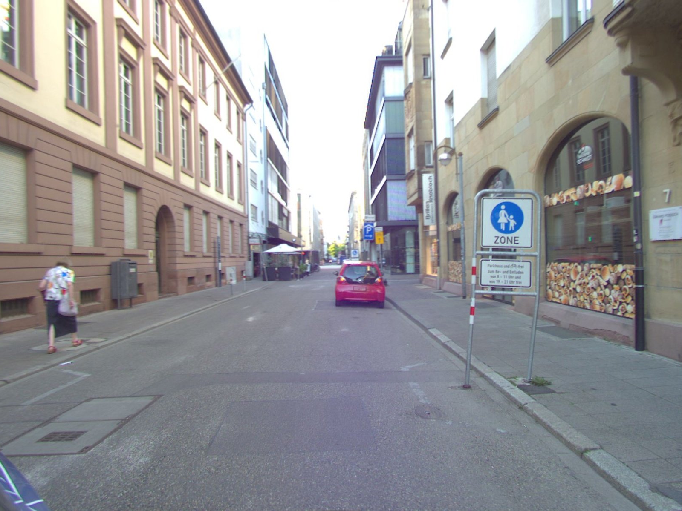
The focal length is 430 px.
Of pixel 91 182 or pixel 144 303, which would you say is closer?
pixel 91 182

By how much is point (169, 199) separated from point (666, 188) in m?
16.9

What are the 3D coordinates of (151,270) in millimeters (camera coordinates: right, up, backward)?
(-7141, -540, -15944)

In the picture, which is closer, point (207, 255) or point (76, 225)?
point (76, 225)

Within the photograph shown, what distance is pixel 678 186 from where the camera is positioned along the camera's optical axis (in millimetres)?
5352

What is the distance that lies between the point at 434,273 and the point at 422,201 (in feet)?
14.7

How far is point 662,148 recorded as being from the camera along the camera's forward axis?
556 centimetres

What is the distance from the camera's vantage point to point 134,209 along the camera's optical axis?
49.9 ft

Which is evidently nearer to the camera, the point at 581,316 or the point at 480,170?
the point at 581,316

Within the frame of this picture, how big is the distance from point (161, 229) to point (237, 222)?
11731 millimetres

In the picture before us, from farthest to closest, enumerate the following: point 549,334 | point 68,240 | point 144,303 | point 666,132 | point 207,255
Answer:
point 207,255, point 144,303, point 68,240, point 549,334, point 666,132

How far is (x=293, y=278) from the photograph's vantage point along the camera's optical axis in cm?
3395

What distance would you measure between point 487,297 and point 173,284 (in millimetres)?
12848

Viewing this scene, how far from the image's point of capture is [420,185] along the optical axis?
1845 centimetres

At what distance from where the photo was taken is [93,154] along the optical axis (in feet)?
40.3

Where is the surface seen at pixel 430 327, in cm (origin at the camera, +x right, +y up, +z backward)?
(193, -151, -919)

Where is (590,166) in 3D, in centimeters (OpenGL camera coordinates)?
(435, 151, -745)

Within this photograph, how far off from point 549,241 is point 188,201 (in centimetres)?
1817

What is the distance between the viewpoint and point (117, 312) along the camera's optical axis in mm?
12524

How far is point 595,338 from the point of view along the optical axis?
7000mm

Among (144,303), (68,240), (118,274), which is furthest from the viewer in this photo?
(144,303)

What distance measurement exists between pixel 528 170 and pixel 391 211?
24.5 m

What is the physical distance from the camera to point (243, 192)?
105 feet
